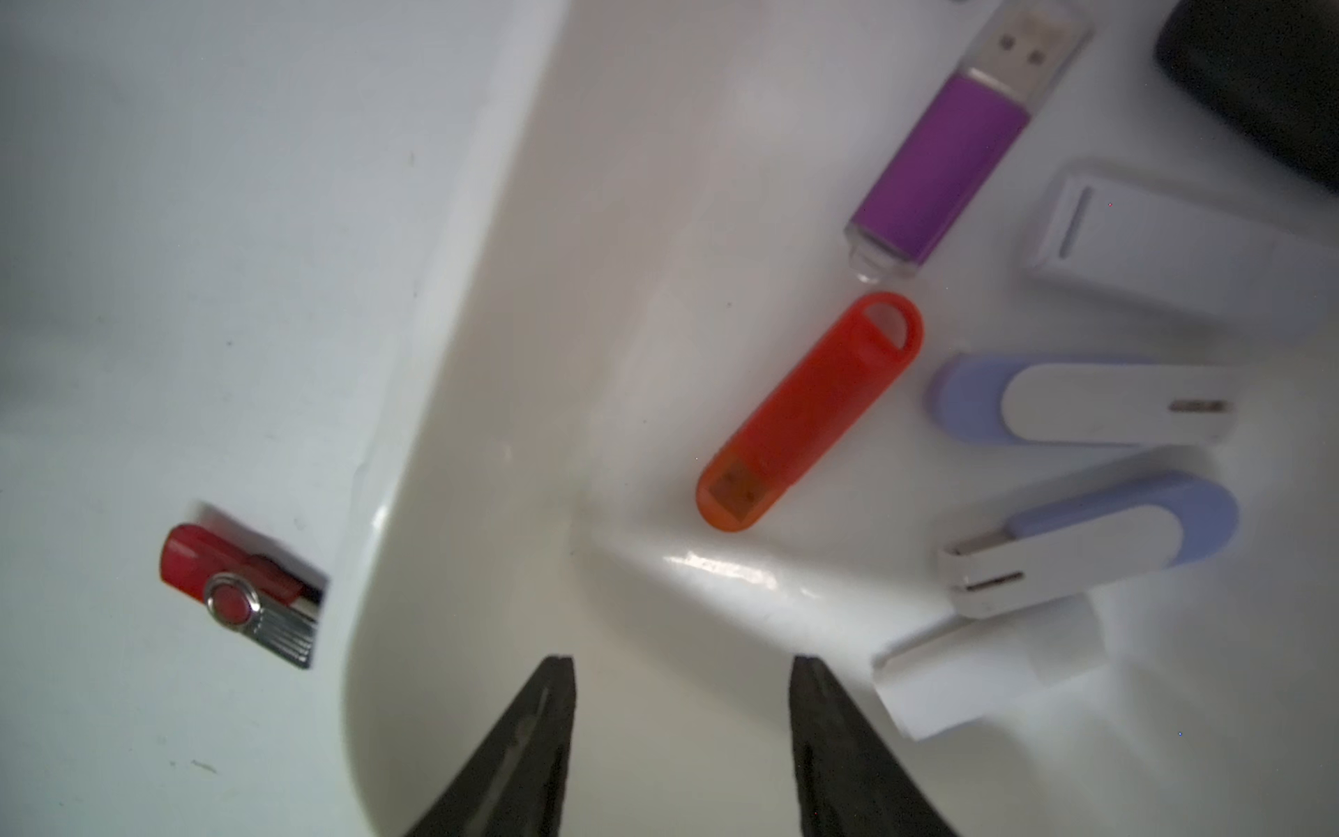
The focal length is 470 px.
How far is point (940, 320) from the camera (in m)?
0.11
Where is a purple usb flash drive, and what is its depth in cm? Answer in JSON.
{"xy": [987, 100], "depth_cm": 9.1}
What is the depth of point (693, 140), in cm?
10.2
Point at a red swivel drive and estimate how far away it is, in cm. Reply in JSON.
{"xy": [867, 347], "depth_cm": 10.4}
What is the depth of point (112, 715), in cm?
16.1
